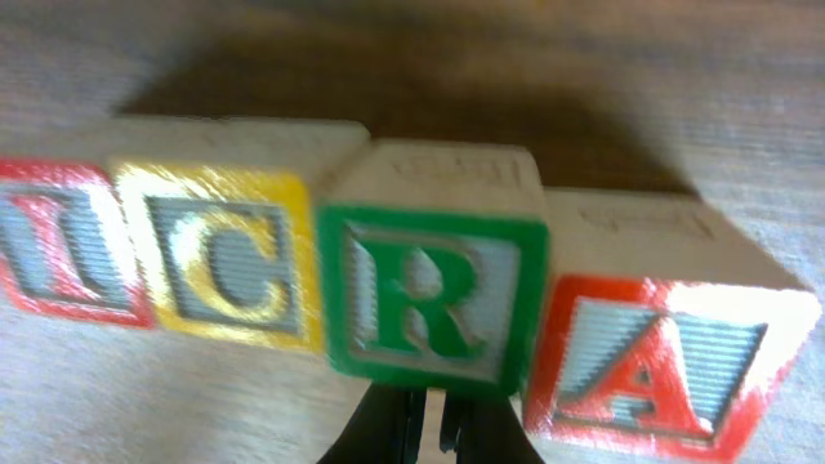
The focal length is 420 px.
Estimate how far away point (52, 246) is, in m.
0.068
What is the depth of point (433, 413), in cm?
10.9
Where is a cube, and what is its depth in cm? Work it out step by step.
Position in the image: (433, 233)
Edge pixels: (322, 260), (545, 274)
Size in pixels = sqrt((545 - 322)^2 + (274 - 260)^2) = 223 px
Physical size: about 2.9 cm
Depth = focal length * physical size / size in pixels = 420 * 2.9 / 223 = 5.5 cm
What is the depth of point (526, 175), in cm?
6.4
